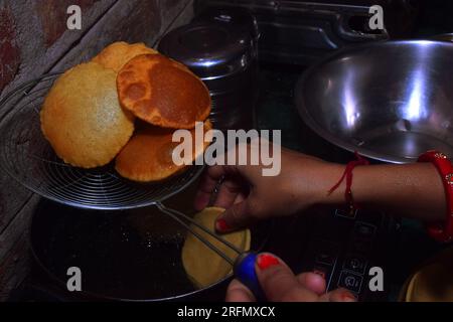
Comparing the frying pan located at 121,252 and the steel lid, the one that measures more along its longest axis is the frying pan.
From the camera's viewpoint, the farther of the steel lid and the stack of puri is the steel lid.
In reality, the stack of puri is 17.6 centimeters wide.
